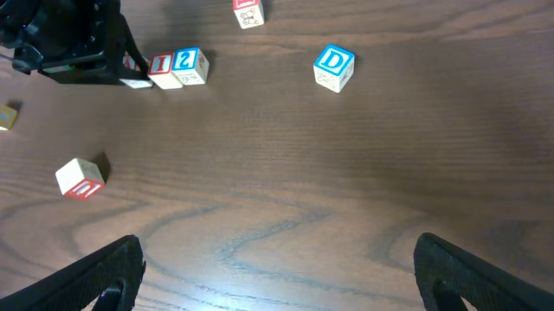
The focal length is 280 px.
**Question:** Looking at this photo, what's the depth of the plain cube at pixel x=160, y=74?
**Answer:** 31 centimetres.

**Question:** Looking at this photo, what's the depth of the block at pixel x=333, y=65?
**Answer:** 27 centimetres.

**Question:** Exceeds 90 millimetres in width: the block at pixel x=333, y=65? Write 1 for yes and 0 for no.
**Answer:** 0

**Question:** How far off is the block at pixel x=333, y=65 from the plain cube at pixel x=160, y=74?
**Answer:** 19 centimetres.

